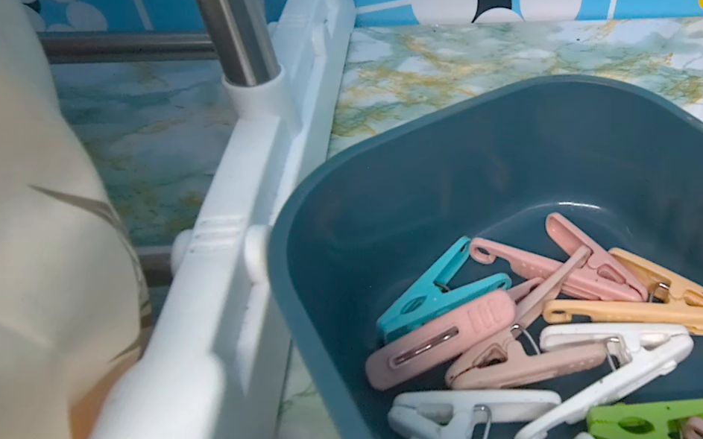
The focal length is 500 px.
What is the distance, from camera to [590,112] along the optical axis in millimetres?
213

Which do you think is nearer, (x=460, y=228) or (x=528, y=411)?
(x=528, y=411)

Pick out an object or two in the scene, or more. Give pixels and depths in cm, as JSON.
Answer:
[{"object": "dark tray", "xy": [549, 130], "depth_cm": 22.2}]

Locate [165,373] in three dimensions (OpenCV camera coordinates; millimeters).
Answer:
(-48, 40, 163)

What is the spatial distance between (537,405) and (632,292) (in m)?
0.065

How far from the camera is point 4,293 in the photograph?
0.441ft

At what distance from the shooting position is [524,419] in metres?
0.169

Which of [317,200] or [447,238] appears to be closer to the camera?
[317,200]

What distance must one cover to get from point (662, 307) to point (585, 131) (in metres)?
0.087

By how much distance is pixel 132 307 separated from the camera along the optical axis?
0.163 metres

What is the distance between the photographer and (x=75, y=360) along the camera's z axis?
144mm

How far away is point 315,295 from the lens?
7.32 inches

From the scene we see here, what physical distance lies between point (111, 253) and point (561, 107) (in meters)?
0.174

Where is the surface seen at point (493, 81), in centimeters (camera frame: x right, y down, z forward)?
(9.9, -9.1, 33.9)

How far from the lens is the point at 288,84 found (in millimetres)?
249

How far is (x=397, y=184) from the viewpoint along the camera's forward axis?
0.206 metres

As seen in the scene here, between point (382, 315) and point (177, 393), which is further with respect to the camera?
point (382, 315)

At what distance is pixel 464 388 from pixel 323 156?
0.143 meters
